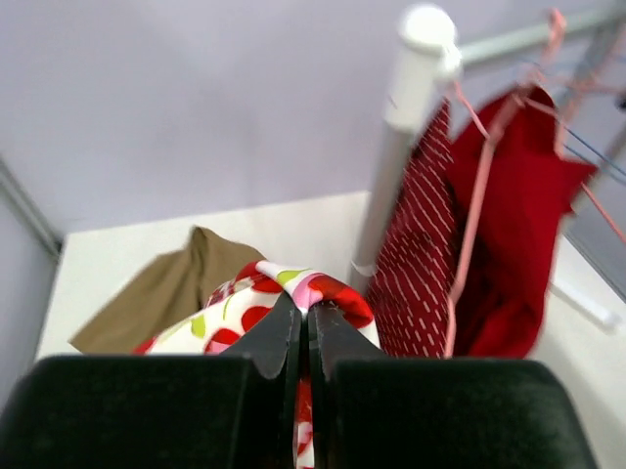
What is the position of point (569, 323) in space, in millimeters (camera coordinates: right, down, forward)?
(484, 163, 715)

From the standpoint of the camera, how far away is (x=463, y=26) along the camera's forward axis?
705 mm

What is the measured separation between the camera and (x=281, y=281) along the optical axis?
128 millimetres

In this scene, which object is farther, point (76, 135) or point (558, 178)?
point (76, 135)

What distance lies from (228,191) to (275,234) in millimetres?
146

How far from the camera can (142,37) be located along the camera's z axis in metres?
0.589

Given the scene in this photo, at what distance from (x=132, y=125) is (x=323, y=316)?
2.334 feet

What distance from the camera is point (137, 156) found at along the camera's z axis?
0.739m

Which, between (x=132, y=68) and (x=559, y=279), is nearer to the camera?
(x=132, y=68)

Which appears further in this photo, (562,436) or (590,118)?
(590,118)

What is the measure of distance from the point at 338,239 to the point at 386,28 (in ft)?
1.383

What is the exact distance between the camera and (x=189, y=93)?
0.672 metres

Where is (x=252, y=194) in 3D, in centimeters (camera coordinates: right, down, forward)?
(-14.3, -10.0, 88.8)

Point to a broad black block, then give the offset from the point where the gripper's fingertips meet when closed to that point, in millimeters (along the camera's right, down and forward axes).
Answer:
[147,411], offset (-13, -4, -116)

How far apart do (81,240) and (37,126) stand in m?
0.265

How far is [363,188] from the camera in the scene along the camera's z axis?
95.9cm

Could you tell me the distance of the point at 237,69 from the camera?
662 millimetres

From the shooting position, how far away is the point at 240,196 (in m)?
0.881
